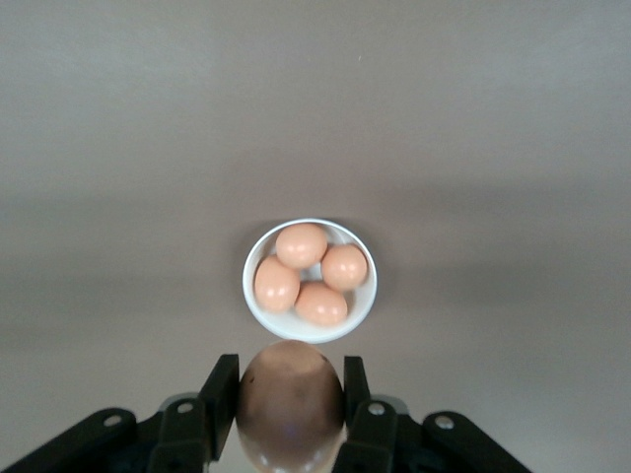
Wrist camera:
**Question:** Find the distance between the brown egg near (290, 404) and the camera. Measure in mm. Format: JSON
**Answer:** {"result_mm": 135}

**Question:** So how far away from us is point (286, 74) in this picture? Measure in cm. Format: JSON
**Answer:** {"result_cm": 33.4}

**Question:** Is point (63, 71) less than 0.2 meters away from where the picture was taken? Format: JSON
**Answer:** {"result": false}

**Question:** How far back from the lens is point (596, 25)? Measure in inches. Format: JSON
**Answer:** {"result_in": 12.7}

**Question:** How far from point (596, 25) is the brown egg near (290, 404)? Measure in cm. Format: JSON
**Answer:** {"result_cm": 39.2}

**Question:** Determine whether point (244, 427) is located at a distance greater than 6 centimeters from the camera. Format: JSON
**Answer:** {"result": true}

